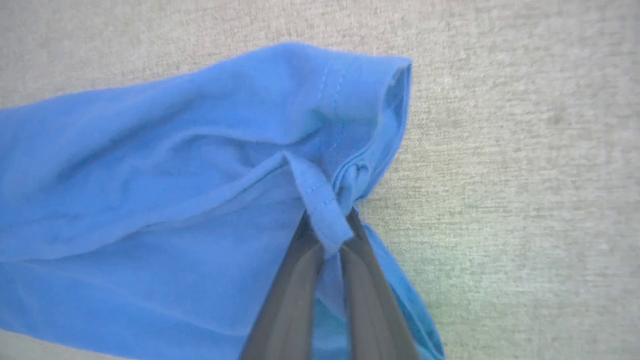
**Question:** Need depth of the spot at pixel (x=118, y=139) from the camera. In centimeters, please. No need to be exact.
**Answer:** Somewhere near 11 centimeters.

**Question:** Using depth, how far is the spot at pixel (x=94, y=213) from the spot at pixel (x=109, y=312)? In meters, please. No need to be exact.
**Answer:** Somewhere around 0.05 meters.

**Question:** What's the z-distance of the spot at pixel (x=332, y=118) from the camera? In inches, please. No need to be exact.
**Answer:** I'd estimate 3 inches.

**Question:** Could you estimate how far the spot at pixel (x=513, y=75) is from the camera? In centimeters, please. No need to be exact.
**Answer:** 9 centimeters from the camera.

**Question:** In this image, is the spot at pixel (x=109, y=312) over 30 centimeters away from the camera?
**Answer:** Nope.

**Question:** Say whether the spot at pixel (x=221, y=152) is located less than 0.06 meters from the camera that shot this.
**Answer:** Nope.

